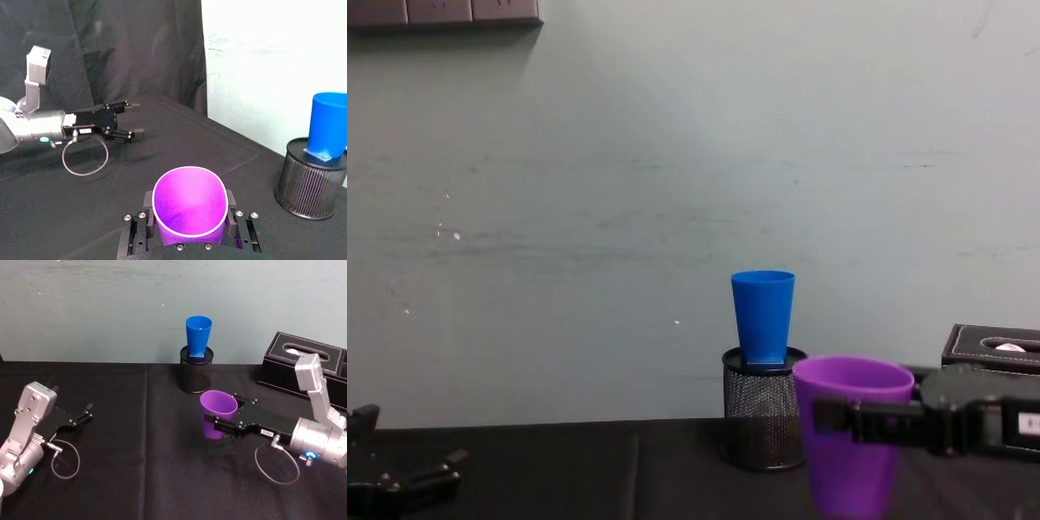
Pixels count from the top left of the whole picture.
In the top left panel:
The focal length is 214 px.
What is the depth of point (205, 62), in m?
1.01
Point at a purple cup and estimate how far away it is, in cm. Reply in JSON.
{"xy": [189, 204], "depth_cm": 16.9}
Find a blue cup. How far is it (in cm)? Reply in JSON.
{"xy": [329, 126], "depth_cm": 27.8}
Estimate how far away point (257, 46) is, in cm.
75.1
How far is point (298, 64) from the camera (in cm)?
64.2
